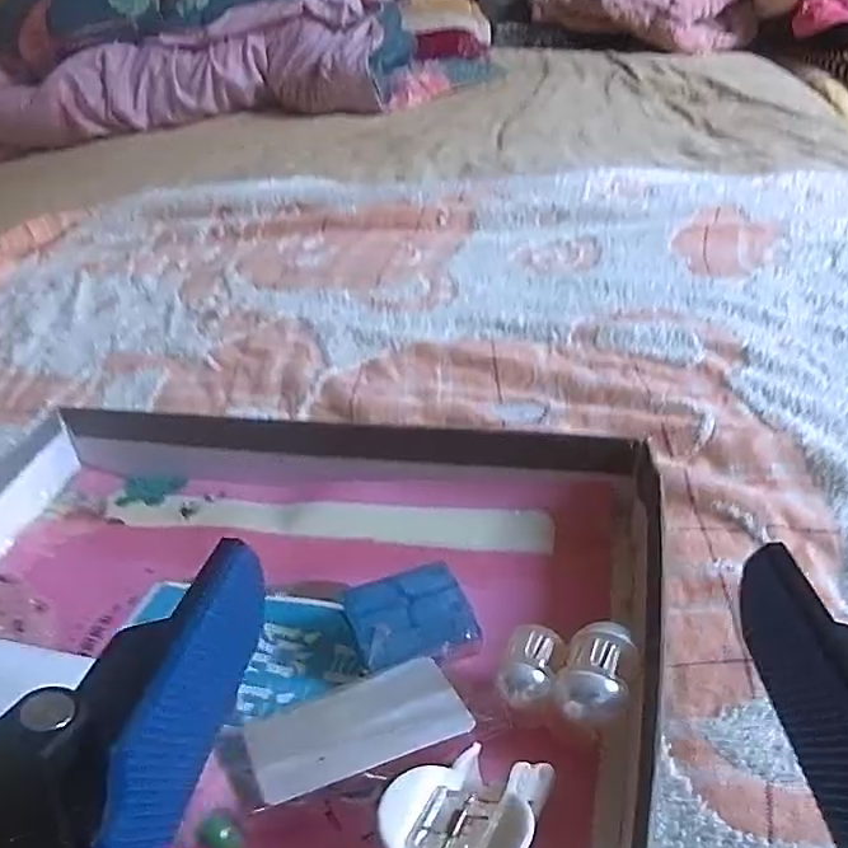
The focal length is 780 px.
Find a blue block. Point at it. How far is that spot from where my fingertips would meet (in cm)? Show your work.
Where the fingertips would meet: at (508, 569), depth ~ 12.9 cm
Blue block: at (413, 612), depth ~ 25.9 cm
Forward = object depth - fingertip depth = 25.9 - 12.9 = 13.0 cm
Right of the fingertips ~ -3.1 cm
Down from the fingertips ~ 5.3 cm
Total distance = sqrt(forward**2 + right**2 + down**2) = sqrt(13.0**2 + (-3.1)**2 + 5.3**2) = 14.4 cm
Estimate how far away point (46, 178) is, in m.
1.075
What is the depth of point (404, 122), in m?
1.090
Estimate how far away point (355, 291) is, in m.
0.557
